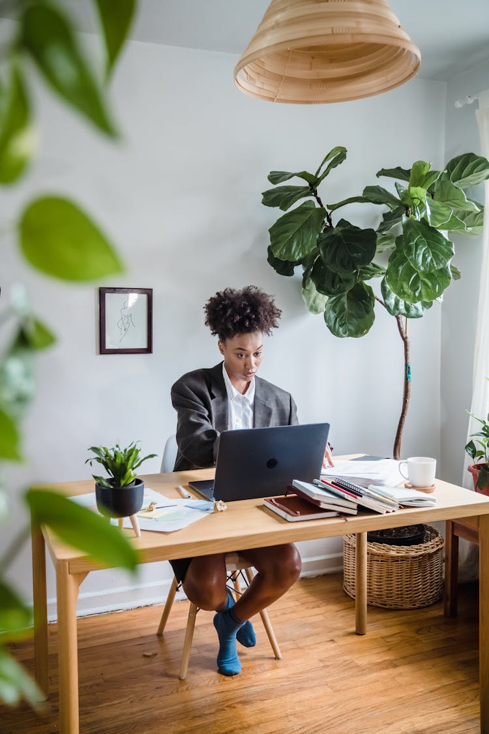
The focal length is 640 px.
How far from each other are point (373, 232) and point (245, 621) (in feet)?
5.65

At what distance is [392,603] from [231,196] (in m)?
2.13

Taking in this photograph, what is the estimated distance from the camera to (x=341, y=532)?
185 cm

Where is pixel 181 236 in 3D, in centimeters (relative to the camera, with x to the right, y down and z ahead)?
(-31, -64, 310)

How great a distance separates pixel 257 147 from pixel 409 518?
2.08 m

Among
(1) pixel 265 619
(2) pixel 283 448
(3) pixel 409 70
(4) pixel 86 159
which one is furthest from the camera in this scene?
(4) pixel 86 159

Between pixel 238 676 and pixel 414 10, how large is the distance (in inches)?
113

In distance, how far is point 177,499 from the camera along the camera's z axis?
81.0 inches

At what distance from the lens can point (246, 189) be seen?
10.6 feet

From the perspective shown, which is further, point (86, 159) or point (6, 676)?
point (86, 159)

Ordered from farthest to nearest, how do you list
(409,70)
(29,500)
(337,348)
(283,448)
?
(337,348) > (283,448) > (409,70) > (29,500)

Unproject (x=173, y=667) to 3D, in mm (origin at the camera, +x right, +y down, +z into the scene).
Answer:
(-275, 1167, 2467)

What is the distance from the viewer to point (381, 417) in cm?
357

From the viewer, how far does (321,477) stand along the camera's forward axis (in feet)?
7.12

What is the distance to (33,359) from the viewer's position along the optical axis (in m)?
0.27

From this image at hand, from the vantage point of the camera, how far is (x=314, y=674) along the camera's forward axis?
2416 millimetres

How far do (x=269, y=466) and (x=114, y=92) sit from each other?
1.97m

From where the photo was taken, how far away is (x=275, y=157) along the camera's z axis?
327 centimetres

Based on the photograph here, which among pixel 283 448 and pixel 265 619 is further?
pixel 265 619

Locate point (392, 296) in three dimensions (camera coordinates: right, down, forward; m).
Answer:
(0.69, -0.33, 2.98)

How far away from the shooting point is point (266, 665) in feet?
8.12

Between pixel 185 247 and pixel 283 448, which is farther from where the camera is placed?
pixel 185 247

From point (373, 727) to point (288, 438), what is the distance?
1.01 m
